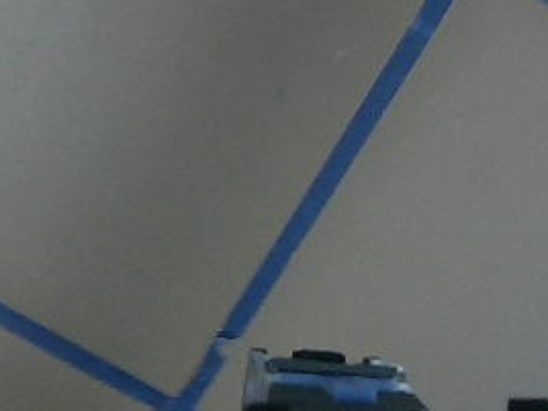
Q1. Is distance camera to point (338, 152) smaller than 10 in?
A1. no

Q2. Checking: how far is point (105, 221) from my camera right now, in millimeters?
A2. roughly 415 mm

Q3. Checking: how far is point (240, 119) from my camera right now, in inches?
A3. roughly 15.6 in

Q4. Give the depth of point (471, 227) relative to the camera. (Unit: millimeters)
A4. roughly 402 mm

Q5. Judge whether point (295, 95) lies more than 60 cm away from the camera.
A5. no

